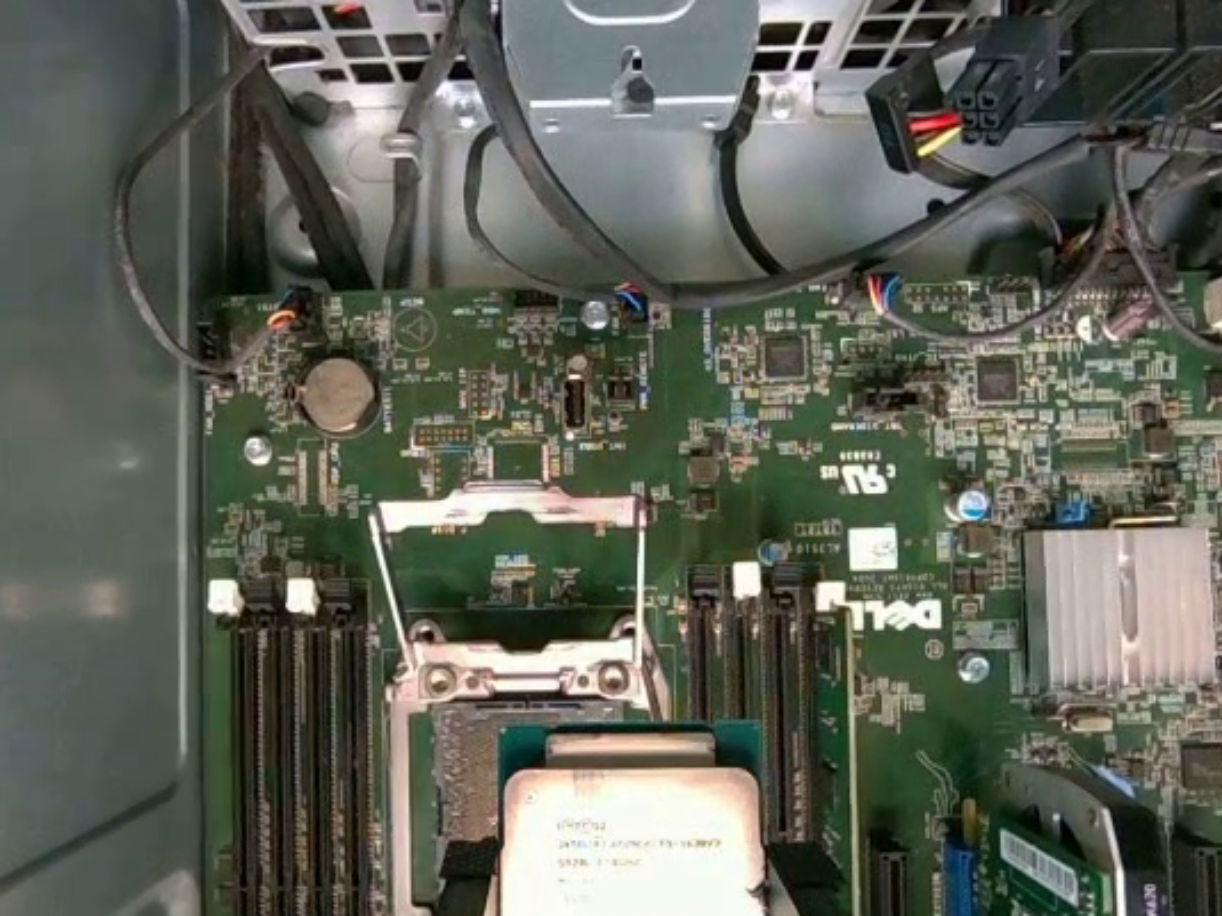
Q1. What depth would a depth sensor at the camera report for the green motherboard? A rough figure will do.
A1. 25cm.

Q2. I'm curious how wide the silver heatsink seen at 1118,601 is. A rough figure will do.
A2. 5cm.

